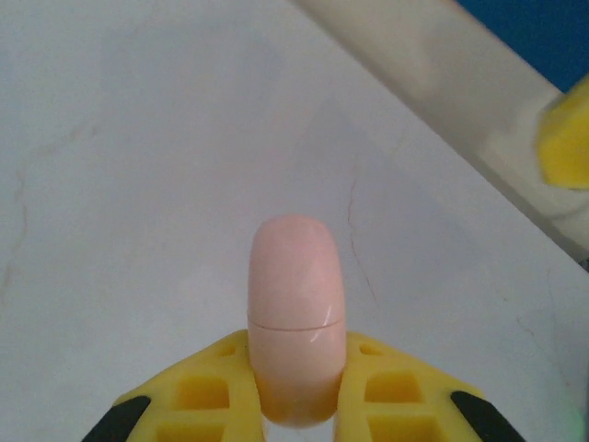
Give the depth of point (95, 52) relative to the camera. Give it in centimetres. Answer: Approximately 33.6 centimetres.
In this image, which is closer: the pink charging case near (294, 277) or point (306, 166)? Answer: The pink charging case near (294, 277).
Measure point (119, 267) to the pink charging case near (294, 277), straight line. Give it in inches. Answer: Approximately 8.1 inches.
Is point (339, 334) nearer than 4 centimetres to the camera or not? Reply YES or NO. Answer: NO.
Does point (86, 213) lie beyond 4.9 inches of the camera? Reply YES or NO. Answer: YES.
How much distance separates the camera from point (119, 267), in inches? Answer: Approximately 9.4 inches.
